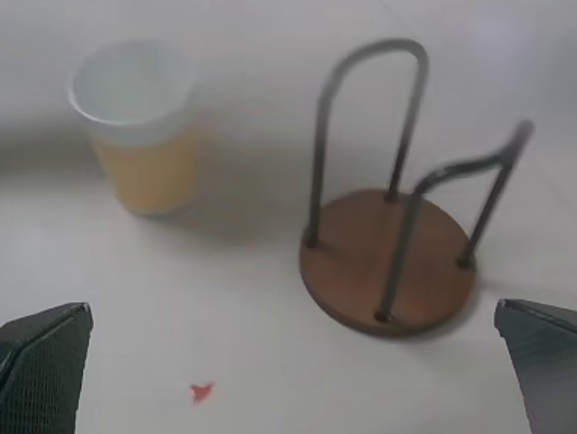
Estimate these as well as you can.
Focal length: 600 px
Question: Farther one, point column 336, row 263 or point column 372, row 5? Answer in a sentence.
Answer: The more distant is point column 372, row 5.

Question: Farther one, point column 197, row 427 or point column 18, row 419? Answer in a sentence.
Answer: The more distant is point column 197, row 427.

Question: Farther one, point column 527, row 369 or point column 138, row 56? Answer in a sentence.
Answer: The more distant is point column 138, row 56.

Question: Depth estimate for point column 139, row 44, please. Answer in a sentence.
Answer: The depth is 13.9 inches.

